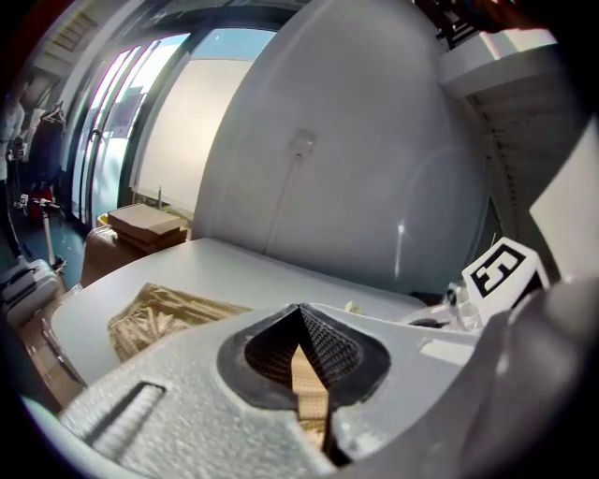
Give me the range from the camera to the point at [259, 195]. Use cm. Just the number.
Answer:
57.1
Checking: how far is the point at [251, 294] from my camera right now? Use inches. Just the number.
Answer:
13.4
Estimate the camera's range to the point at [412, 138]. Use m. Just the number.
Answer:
0.567
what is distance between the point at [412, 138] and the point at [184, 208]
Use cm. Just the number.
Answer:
144.9
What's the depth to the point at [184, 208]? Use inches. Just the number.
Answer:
30.6
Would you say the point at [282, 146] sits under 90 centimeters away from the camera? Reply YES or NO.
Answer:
YES.
